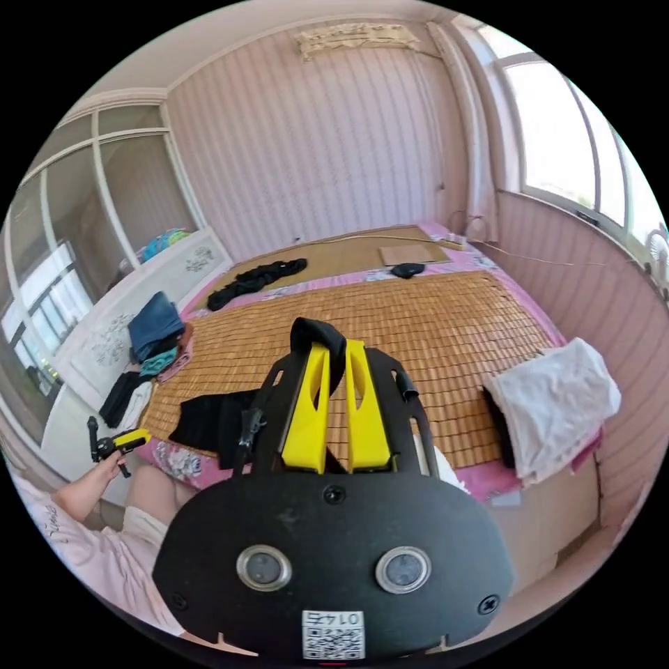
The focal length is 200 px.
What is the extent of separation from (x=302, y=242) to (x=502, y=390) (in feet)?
6.443

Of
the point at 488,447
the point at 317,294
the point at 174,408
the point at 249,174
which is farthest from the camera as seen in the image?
the point at 249,174

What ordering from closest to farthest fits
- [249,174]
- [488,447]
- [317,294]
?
[488,447] < [317,294] < [249,174]

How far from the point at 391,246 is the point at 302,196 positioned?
0.998m

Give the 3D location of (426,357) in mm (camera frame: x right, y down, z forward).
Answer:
(269, 45, 553)

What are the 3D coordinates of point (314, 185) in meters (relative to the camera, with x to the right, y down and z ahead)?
(-0.197, -1.393, 1.410)

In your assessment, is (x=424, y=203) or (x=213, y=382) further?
(x=424, y=203)

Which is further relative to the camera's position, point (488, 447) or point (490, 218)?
point (490, 218)

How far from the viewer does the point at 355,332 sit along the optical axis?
0.704 m

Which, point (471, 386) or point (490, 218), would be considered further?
point (490, 218)

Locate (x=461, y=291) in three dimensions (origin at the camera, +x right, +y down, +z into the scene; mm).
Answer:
(537, -216, 728)

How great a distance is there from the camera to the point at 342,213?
1.588 meters

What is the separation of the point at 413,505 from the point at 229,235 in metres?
2.372

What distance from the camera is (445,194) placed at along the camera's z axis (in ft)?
4.365

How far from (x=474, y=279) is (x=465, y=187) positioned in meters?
1.332

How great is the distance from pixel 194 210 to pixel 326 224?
144.7 centimetres

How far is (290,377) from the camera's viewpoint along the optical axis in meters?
0.089

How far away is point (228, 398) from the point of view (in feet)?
1.975

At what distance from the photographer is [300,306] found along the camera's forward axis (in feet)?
3.019

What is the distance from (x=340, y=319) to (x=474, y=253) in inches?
37.37

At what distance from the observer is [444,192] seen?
4.333 ft

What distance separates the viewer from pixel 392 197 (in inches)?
56.74

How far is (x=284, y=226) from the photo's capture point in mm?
1689
